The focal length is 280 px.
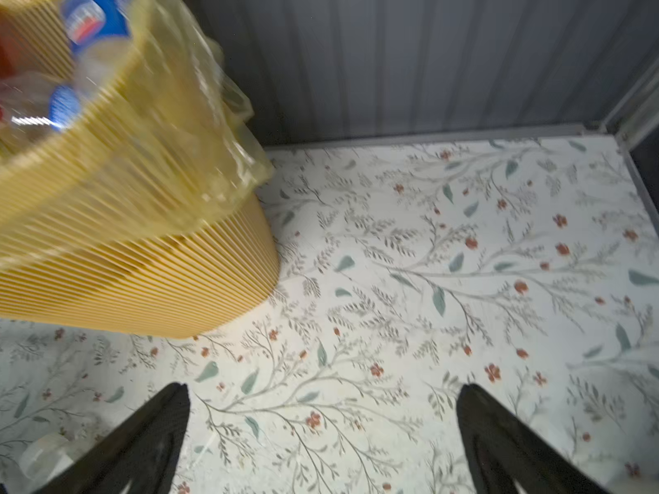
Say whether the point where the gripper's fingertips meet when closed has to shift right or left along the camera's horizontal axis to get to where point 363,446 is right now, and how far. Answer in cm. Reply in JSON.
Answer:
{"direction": "right", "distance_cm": 3.9}

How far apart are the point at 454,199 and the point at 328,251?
198mm

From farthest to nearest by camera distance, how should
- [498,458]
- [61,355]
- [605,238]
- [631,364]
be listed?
[61,355], [605,238], [631,364], [498,458]

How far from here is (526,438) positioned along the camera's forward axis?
0.227ft

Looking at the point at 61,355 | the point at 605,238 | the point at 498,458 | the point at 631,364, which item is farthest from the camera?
the point at 61,355

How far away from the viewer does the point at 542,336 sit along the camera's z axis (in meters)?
0.323

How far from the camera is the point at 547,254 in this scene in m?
0.359

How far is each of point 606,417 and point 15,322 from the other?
803 millimetres

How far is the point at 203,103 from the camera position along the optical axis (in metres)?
0.166

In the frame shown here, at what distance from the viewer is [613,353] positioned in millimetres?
307

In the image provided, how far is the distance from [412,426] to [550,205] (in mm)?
326

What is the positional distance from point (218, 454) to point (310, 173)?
38.6cm

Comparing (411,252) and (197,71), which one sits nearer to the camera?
(197,71)

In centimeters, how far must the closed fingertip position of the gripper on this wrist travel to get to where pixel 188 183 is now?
14.4

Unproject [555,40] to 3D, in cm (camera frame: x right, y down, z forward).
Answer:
(28.5, -24.5, 35.1)

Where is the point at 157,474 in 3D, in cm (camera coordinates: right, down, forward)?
(-5.0, 6.2, 8.0)

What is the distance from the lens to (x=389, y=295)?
1.207 feet

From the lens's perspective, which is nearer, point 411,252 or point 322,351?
point 322,351

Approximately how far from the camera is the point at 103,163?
5.18 inches

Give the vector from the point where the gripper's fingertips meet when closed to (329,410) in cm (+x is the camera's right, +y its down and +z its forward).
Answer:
(0.2, 12.9, 23.0)

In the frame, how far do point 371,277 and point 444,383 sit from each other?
0.143m

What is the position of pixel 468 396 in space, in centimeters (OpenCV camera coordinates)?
(4.4, 4.5, 9.1)

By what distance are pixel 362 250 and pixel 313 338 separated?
132 mm

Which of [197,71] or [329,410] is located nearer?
[197,71]

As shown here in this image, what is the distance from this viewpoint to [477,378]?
1.038 ft

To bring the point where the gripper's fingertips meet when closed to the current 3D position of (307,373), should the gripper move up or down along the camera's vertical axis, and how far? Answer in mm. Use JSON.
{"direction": "down", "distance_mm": 97}

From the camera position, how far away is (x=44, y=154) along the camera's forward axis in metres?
0.115
